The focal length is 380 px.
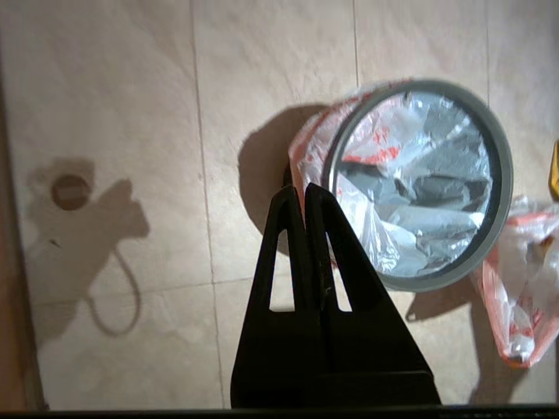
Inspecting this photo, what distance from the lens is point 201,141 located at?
674mm

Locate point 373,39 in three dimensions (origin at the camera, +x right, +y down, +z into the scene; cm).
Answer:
(18.2, -33.2, 74.2)

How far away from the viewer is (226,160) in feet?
2.249

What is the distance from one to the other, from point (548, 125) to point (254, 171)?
68.3 cm

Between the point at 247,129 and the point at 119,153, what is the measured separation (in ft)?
0.748

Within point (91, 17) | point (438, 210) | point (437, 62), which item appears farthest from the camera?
point (437, 62)

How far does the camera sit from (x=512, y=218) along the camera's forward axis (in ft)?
2.507

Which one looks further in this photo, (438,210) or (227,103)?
(227,103)

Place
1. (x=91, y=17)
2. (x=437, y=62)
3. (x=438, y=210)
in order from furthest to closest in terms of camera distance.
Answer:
(x=437, y=62), (x=91, y=17), (x=438, y=210)

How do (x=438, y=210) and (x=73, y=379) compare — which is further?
(x=73, y=379)

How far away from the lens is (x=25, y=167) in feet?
1.980

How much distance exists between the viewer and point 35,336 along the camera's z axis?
61.4cm

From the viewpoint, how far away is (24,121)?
1.975 ft

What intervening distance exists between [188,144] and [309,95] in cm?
24.4

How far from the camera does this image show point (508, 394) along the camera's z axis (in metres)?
0.872

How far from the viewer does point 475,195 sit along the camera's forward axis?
1.699 ft

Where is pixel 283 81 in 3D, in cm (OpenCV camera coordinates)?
(0.6, -24.0, 70.7)

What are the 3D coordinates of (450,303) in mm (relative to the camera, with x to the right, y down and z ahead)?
(367, 201, 816)

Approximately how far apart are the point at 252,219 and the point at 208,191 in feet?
0.315

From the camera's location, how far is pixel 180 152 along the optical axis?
665mm

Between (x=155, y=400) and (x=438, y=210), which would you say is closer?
(x=438, y=210)

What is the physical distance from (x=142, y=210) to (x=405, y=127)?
0.444m

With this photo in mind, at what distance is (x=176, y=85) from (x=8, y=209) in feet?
1.113
